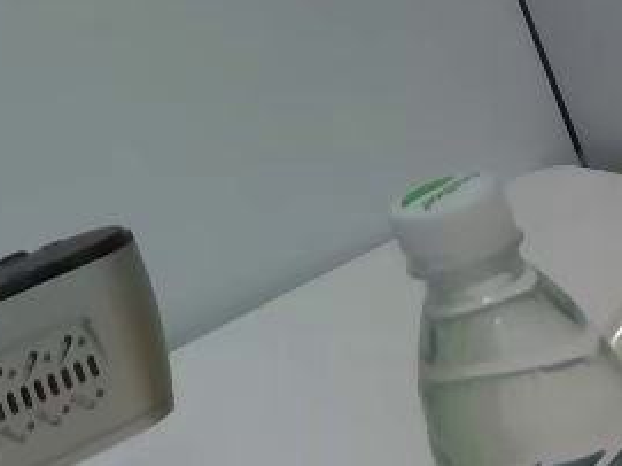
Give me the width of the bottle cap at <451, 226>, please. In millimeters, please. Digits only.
32
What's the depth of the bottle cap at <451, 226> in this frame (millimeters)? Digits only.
377
